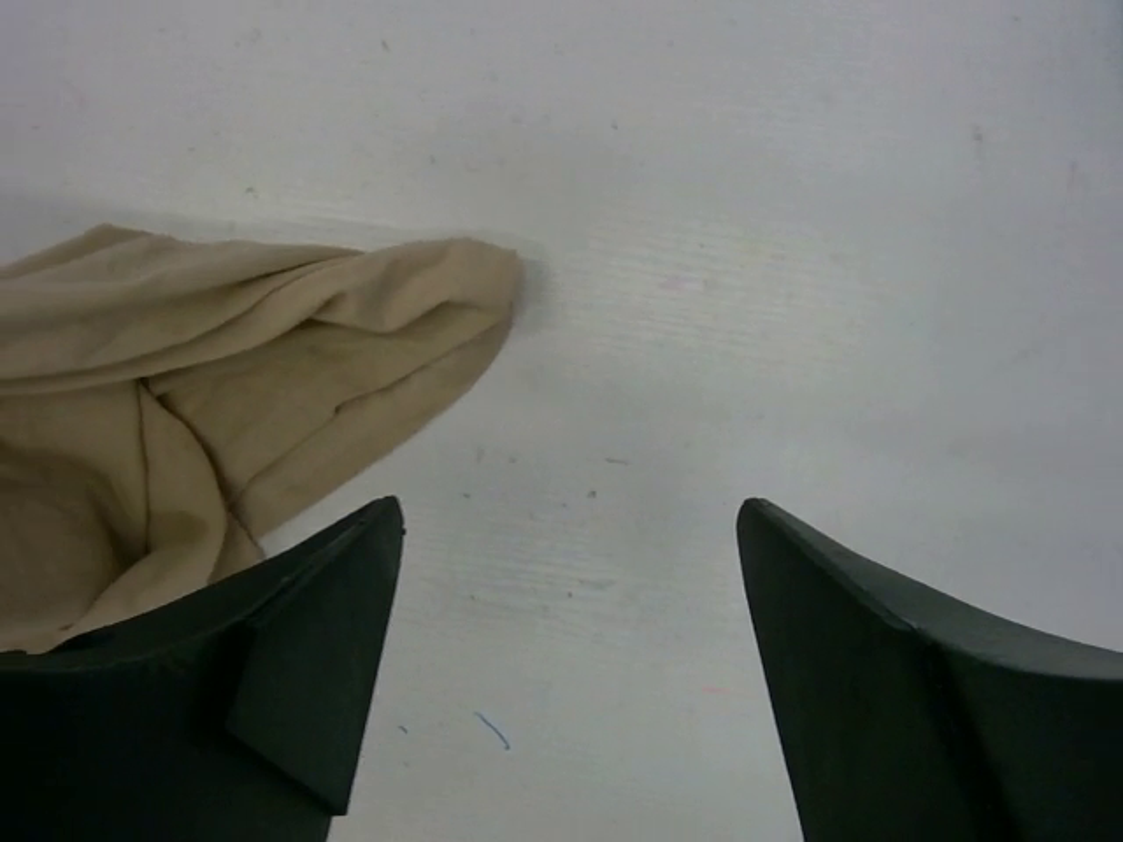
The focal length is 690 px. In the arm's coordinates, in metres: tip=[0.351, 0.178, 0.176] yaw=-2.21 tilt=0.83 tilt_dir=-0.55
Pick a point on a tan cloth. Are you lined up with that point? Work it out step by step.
Tan cloth: at (193, 390)
Going straight down, the gripper lands at: (606, 453)
Error right in the picture ≈ -0.179 m
Error up in the picture ≈ 0.028 m
Picture right, in the arm's axes = (cos(yaw), sin(yaw)) = (cos(-2.21), sin(-2.21)) = (-0.597, -0.803)
Picture up, in the arm's axes = (-sin(yaw), cos(yaw)) = (0.803, -0.597)
Move = error right × picture right + error up × picture up = -0.179 × (-0.597, -0.803) + 0.028 × (0.803, -0.597) = (0.129, 0.127) m
Goal = tip + move = (0.351, 0.178) + (0.129, 0.127) = (0.480, 0.305) m
Length of the move = √(0.129² + 0.127²) = 0.181 m
Lined up (within 0.02 m)? 0.181 ≥ 0.02, so no
